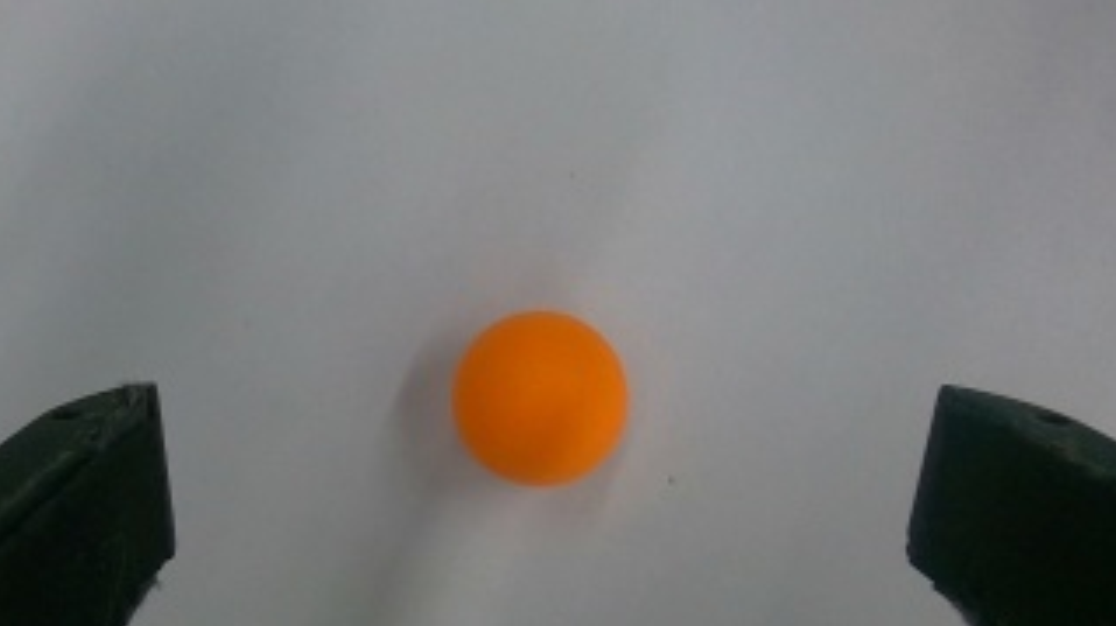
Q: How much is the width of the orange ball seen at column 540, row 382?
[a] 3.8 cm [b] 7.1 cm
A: [a]
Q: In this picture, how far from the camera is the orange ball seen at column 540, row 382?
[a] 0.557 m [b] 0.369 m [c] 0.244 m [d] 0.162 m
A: [d]
